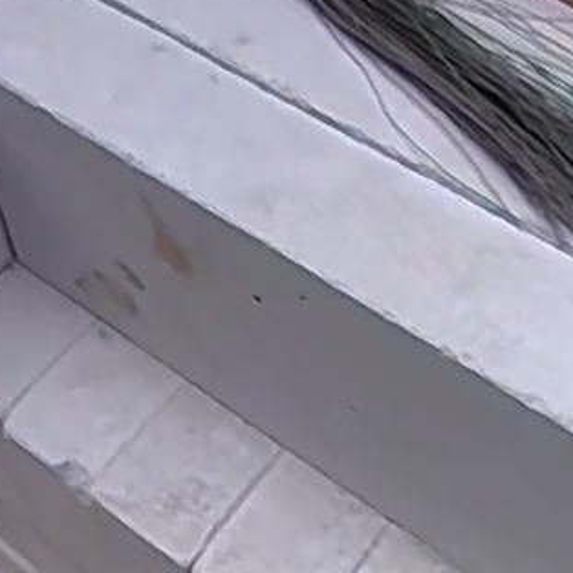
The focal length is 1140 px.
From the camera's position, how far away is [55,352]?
704 mm

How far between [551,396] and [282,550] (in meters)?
0.231

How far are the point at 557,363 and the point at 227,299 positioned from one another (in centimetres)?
23.8

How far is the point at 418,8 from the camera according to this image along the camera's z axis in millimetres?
543

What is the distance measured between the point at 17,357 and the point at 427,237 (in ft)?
1.027

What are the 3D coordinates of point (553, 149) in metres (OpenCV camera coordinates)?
(0.117, -0.060, 0.497)

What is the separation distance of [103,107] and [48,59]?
0.050 meters

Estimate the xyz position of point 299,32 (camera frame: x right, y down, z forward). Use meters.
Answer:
(0.006, -0.127, 0.561)

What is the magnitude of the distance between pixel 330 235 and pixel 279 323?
17.9 cm

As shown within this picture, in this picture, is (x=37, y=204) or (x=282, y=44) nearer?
(x=282, y=44)

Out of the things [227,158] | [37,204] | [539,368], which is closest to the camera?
[539,368]

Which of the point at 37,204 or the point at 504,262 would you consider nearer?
the point at 504,262

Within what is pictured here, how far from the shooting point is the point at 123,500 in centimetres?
65.0

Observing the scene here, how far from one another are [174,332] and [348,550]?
154 millimetres

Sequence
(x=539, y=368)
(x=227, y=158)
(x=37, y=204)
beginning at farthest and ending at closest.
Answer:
1. (x=37, y=204)
2. (x=227, y=158)
3. (x=539, y=368)

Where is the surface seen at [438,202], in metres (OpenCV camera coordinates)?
(0.068, -0.038, 0.508)

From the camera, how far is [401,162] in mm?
526

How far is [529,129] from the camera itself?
504 mm

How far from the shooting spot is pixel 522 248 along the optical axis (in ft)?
1.629

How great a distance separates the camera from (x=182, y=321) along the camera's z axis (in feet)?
2.134

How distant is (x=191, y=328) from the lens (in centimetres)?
65.3

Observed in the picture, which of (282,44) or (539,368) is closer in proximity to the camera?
(539,368)

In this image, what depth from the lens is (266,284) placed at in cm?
65.6
